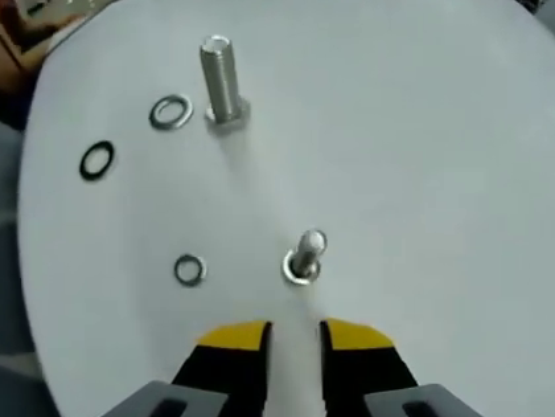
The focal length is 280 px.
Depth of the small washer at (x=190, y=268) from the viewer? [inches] It's about 6.0 inches away.
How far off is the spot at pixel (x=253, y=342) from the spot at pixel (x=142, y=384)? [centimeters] Straight line: 9.7 centimeters.
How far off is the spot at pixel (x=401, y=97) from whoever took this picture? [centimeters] Its depth is about 20.7 centimeters.
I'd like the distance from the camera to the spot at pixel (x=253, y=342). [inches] It's 3.5 inches away.
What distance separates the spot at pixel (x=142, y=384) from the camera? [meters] Looks like 0.125 meters.
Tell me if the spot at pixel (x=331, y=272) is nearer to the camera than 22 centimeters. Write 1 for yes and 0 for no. 1
